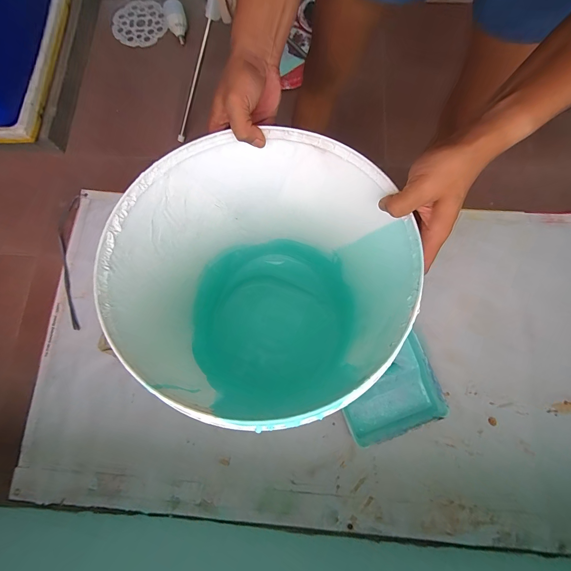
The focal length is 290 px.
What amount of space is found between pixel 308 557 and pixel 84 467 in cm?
63.9

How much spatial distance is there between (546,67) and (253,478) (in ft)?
3.11

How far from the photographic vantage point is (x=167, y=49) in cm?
101.5

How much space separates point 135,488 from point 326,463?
1.675ft

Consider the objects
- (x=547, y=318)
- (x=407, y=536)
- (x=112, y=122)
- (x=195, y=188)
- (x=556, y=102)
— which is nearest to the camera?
(x=556, y=102)

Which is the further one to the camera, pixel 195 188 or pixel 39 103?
pixel 39 103

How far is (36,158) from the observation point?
908mm

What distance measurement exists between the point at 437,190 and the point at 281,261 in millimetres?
333

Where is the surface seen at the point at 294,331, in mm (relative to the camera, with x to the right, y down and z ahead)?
(17, 88, 551)

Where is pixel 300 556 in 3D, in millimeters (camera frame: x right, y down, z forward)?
(42, 718, 771)

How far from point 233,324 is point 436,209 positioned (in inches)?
15.30

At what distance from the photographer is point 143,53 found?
101.0 cm

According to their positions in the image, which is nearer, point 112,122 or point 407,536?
point 407,536

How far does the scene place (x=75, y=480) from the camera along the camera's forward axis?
0.77m

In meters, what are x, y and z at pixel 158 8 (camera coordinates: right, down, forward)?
(-0.455, -0.998, 1.029)

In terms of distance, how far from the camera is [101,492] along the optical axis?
77.1cm

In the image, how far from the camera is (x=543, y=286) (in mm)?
837

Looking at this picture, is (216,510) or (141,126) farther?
(141,126)

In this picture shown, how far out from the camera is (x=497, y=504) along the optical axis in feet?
2.45

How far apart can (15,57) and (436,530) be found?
6.333ft

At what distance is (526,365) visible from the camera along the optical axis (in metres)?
0.81

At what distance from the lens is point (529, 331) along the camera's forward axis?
32.33 inches

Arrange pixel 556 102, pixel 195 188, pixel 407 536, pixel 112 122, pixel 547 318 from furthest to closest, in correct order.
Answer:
pixel 112 122
pixel 547 318
pixel 407 536
pixel 195 188
pixel 556 102
